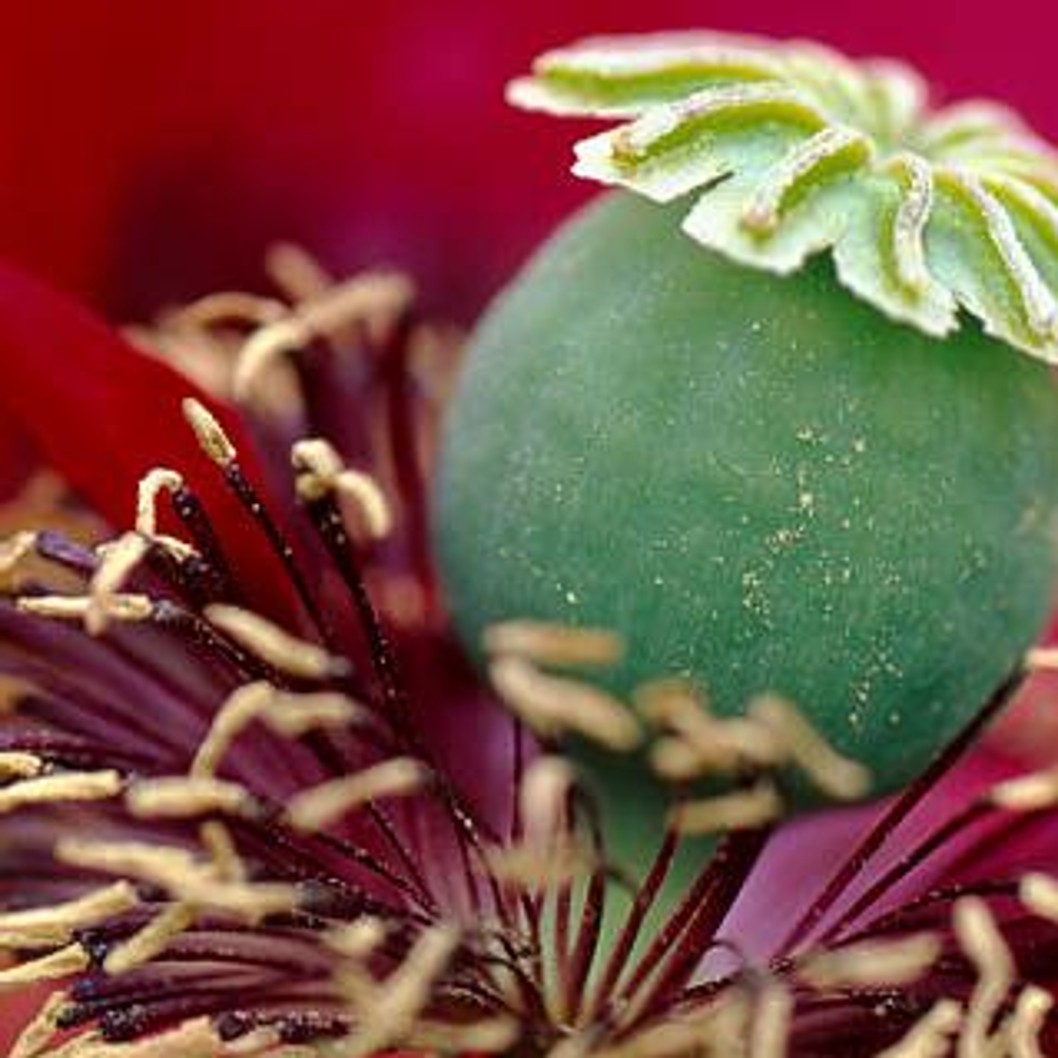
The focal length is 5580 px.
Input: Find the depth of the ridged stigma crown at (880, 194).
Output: 175 mm
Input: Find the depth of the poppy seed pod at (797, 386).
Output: 172 mm
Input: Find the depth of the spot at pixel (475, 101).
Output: 220 mm
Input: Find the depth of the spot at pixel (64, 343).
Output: 174 mm
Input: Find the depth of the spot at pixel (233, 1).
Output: 212 mm
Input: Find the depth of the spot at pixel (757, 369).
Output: 172 mm
